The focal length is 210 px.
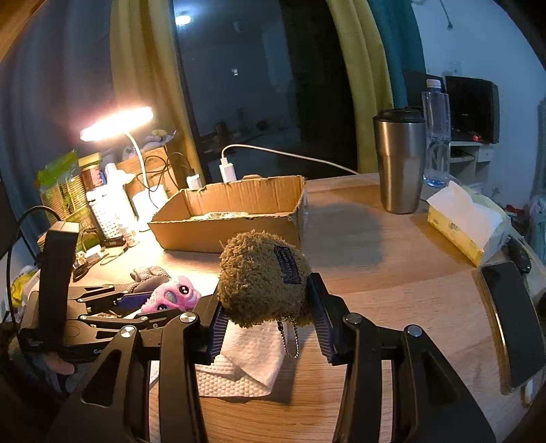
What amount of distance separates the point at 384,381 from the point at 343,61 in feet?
3.59

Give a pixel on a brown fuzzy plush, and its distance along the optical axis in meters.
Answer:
(259, 275), 0.095 meters

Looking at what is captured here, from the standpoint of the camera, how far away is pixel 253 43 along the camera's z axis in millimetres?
683

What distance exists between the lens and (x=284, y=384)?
13.7 cm

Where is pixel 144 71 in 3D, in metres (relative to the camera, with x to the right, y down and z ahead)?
(-0.412, -0.495, 0.458)

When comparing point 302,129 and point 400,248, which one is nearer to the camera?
point 400,248

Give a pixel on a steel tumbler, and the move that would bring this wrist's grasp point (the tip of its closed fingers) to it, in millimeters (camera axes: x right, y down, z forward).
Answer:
(399, 160), offset (190, -129, 130)

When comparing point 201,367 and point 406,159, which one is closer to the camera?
point 201,367

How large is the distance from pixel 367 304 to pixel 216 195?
32.8 centimetres

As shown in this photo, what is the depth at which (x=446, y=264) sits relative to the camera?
190mm

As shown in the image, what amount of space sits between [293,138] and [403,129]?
73.0cm

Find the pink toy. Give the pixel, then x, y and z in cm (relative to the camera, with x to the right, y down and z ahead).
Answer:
[174,295], at (-11.0, 8.4, 21.3)

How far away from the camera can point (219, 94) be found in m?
0.74

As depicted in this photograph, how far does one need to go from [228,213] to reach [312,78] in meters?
0.80

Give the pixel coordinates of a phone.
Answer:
[511,323]

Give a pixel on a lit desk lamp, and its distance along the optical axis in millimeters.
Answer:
[115,124], 280 millimeters

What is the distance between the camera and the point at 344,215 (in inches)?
13.45

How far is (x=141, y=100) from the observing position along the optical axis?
47.7 centimetres

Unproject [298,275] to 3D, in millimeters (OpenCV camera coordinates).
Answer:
(15, 28, 109)

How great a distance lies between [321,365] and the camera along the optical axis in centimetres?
14.6

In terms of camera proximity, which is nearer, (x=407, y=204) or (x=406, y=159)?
(x=406, y=159)

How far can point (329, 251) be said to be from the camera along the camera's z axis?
0.27 metres

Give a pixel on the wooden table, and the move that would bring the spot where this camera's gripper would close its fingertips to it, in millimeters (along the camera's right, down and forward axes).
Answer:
[392, 273], offset (143, 23, 82)
